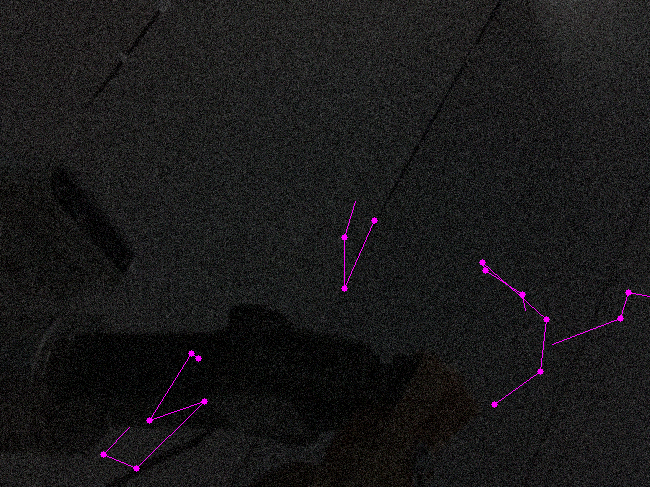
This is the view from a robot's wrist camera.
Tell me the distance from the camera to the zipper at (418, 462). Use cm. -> 21.4 cm
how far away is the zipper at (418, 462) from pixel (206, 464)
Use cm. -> 59.4 cm
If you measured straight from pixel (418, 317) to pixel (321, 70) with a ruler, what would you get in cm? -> 37.1 cm
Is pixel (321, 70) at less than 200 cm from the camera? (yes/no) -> Yes
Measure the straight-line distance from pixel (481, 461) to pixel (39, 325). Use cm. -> 42.9 cm
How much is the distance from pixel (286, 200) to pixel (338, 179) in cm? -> 8.1 cm
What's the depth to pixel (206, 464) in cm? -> 74.7 cm
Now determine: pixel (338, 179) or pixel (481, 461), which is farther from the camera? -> Pixel (338, 179)
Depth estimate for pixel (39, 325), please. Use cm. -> 25.3 cm
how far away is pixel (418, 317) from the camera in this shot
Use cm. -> 68.9 cm
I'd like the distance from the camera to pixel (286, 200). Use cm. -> 82.5 cm
